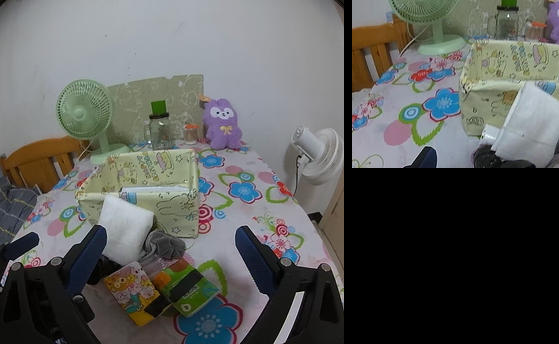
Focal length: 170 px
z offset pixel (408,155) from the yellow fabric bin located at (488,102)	3.4 centimeters.
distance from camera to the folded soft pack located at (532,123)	16.4 centimeters.
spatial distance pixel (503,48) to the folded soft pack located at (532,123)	18.4 centimeters.
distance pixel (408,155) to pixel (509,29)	46.3 centimeters.
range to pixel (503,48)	31.1 centimeters.
